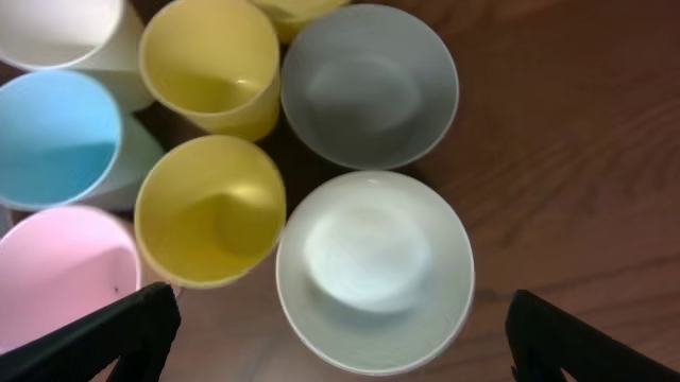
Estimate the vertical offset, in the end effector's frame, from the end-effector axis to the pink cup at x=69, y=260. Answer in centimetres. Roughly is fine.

6 centimetres down

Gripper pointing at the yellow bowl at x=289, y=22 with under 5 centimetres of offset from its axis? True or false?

False

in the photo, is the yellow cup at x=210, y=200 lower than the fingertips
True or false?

False

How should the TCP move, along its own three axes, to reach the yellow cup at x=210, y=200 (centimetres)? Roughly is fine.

9 centimetres to the left, then 4 centimetres down, then 14 centimetres forward

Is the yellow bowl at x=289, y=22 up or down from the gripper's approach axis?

Up

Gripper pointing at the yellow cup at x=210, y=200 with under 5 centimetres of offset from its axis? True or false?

False

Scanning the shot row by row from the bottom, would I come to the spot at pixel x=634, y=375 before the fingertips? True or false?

True

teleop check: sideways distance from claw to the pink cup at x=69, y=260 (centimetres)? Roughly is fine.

16 centimetres to the left

